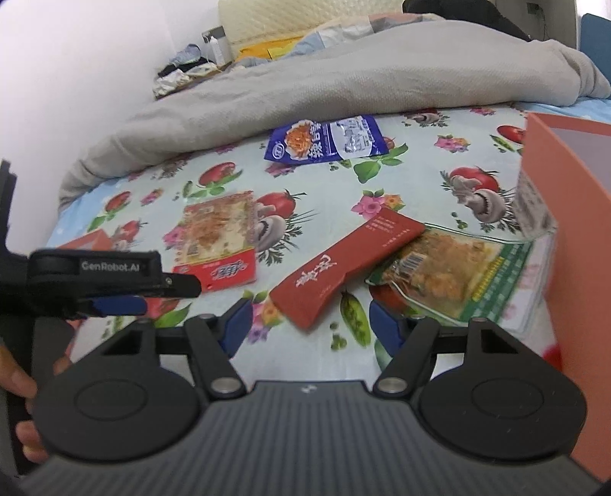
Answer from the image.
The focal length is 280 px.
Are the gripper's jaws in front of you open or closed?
Open

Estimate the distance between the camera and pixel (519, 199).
233 mm

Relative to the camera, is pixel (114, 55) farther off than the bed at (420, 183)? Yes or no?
Yes

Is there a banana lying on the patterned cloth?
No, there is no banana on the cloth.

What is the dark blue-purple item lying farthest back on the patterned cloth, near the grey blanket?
A food packet

